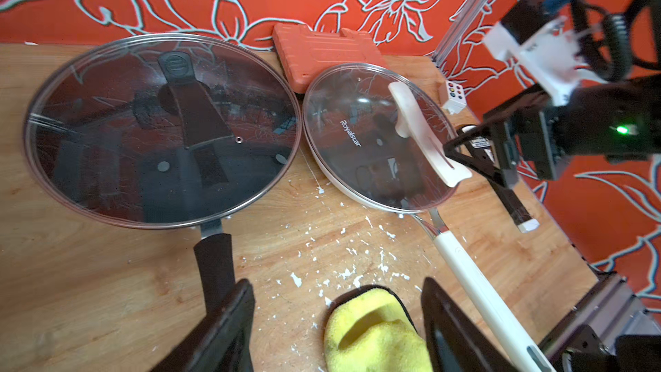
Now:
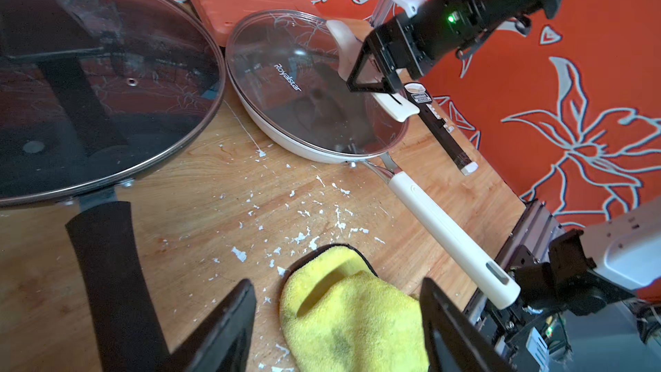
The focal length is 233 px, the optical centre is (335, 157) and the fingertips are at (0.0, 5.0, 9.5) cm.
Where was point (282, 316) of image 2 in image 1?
[326, 344]
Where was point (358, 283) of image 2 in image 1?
[394, 332]
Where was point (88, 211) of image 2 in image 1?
[206, 239]
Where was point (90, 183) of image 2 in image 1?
[209, 218]
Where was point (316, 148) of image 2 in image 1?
[369, 201]
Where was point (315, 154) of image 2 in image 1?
[368, 204]
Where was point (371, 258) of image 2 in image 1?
[409, 305]
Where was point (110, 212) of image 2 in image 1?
[220, 242]
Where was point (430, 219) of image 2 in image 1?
[470, 285]
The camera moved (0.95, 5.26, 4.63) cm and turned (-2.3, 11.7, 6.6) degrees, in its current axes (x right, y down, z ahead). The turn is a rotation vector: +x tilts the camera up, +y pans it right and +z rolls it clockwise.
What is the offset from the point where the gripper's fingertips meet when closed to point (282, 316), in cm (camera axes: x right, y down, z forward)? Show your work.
Same point in image 1: (326, 344)
Lens distortion: small, but non-square pixels can throw off triangulation
Depth by eye ≈ 24.8 cm
Right of the camera ≈ -5.7 cm
Down from the camera ≈ 15.8 cm
Offset = (right, down, depth) - fingertips = (-5.7, 15.8, 24.8) - (0.0, 5.0, 9.5) = (-5.7, 10.8, 15.3) cm
Between the fingers? no
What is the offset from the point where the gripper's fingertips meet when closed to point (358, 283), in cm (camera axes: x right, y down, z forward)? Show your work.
Same point in image 1: (394, 332)
Lens distortion: small, but non-square pixels can throw off triangulation
Depth by eye ≈ 27.2 cm
Right of the camera ≈ 2.6 cm
Down from the camera ≈ 13.8 cm
Offset = (right, down, depth) - fingertips = (2.6, 13.8, 27.2) - (0.0, 5.0, 9.5) = (2.6, 8.8, 17.7) cm
Between the fingers? no
